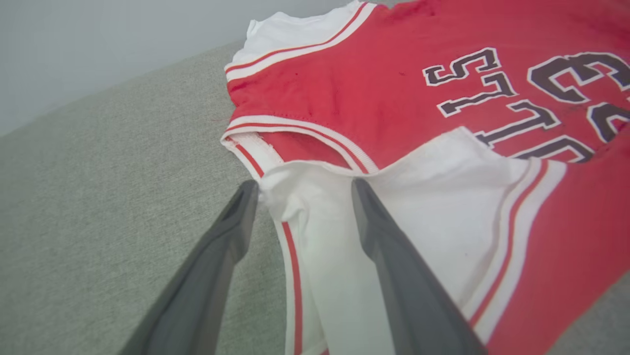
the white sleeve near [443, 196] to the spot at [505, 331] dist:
2.6 inches
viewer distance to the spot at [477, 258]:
4.6 inches
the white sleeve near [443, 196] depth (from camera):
5.1 inches
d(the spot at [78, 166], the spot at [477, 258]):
11.8 inches
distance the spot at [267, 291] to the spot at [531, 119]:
8.0 inches
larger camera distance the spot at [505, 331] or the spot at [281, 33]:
the spot at [281, 33]
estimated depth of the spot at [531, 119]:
6.3 inches
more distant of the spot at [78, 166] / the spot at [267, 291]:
the spot at [78, 166]
